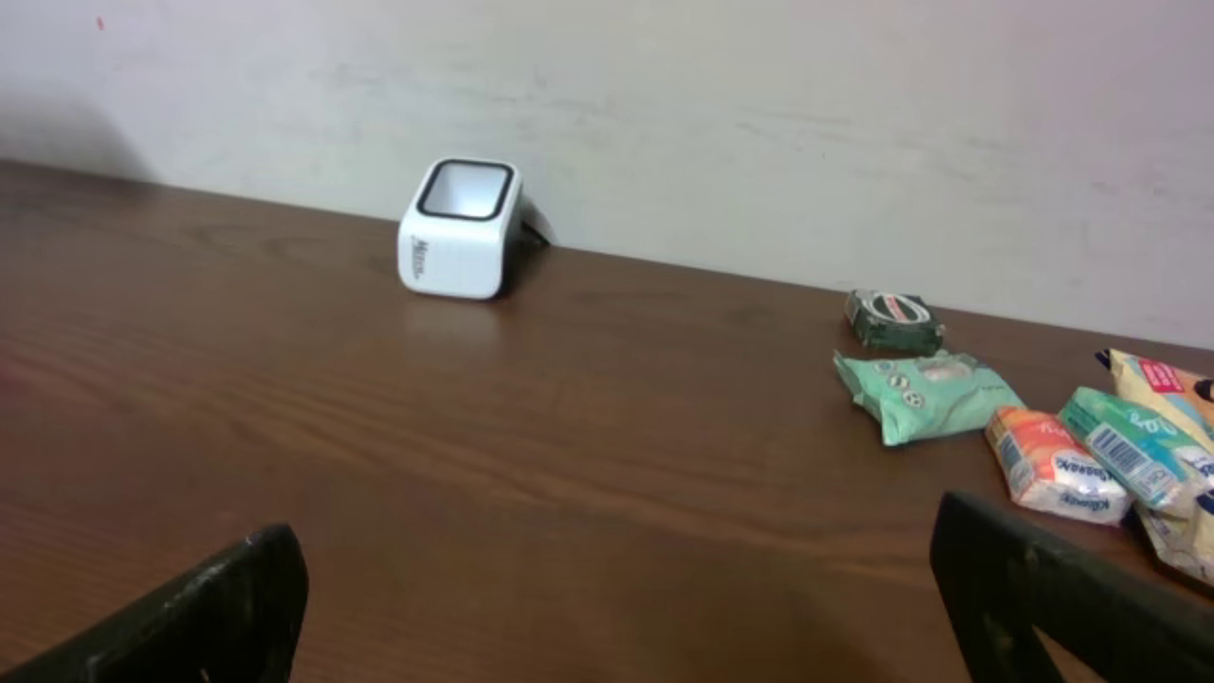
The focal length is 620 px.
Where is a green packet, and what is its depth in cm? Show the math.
Pixel: (934, 397)
Endpoints: (855, 399), (1018, 396)
Apparent span = √((1018 - 855)² + (399 - 396)²) = 163 px
True span ≈ 10.9 cm
Distance = focal length × true span / apparent span = 620 × 10.9 / 163 = 41.5 cm
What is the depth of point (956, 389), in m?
0.401
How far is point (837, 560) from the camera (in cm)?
31.3
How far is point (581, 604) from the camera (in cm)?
28.0
